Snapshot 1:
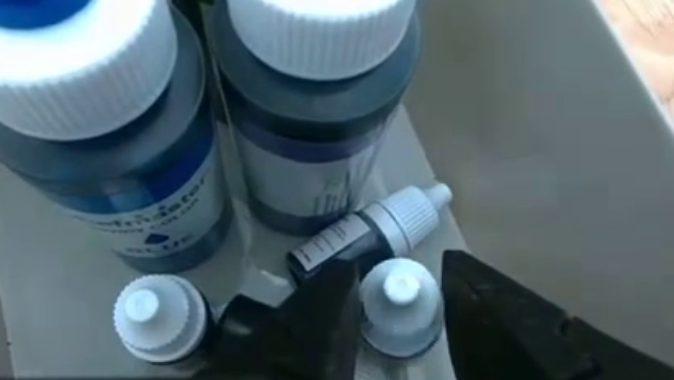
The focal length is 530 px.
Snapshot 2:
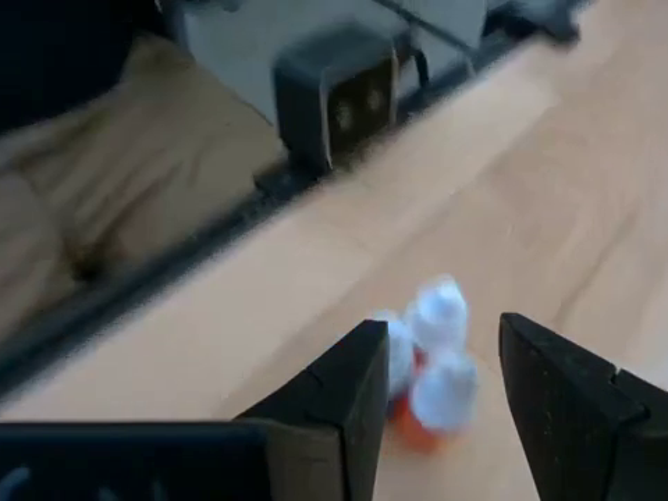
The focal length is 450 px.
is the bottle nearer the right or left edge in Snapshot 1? left
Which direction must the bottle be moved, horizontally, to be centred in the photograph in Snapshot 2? left
